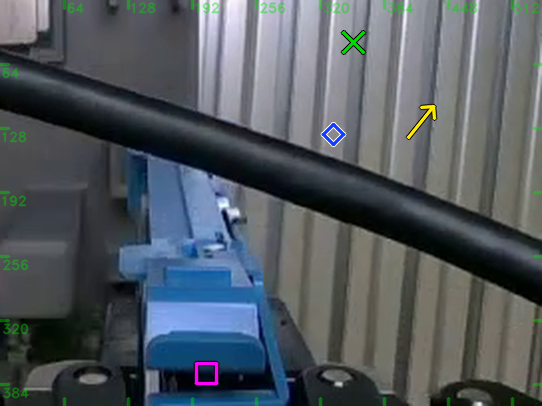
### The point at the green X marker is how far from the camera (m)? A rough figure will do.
0.44 m.

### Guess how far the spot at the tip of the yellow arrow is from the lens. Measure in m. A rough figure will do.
0.45 m.

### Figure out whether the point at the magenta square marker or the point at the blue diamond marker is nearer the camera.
The point at the magenta square marker.

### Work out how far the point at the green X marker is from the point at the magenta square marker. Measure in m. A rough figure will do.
0.34 m.

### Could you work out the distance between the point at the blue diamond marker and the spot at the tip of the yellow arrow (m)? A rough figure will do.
0.06 m.

